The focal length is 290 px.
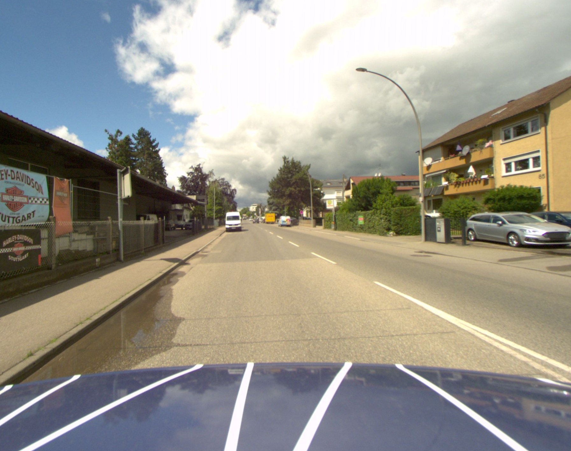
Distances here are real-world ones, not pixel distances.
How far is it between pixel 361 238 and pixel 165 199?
26.3m

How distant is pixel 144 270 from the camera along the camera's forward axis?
886 cm

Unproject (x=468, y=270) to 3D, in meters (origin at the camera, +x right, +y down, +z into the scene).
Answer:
(5.36, 1.34, 9.42)

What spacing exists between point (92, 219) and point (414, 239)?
67.4 feet

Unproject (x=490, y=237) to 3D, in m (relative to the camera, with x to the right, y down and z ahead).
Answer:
(9.60, 0.54, 15.14)

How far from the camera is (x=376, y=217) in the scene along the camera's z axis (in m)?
23.2

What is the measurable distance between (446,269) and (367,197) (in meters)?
15.8

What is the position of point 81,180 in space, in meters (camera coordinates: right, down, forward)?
(-11.29, -2.47, 14.60)

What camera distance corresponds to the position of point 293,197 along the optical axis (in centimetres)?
5273

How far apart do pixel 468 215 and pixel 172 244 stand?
25399mm

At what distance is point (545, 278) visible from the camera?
8.52 m

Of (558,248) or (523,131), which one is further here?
(523,131)

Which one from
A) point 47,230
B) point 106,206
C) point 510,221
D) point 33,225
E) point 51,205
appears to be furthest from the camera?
point 106,206

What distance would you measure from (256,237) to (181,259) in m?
13.1

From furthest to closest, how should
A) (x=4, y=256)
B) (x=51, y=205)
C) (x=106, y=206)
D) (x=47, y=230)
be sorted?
(x=106, y=206) > (x=51, y=205) > (x=47, y=230) > (x=4, y=256)

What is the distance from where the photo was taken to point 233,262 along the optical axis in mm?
11298

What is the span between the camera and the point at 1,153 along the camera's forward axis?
10091 mm

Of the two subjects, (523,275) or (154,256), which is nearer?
(523,275)

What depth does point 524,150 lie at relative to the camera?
82.2ft

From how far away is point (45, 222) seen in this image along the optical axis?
7.27m

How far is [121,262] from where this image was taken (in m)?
9.53

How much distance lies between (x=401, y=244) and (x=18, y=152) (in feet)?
63.7

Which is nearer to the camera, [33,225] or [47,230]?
[47,230]
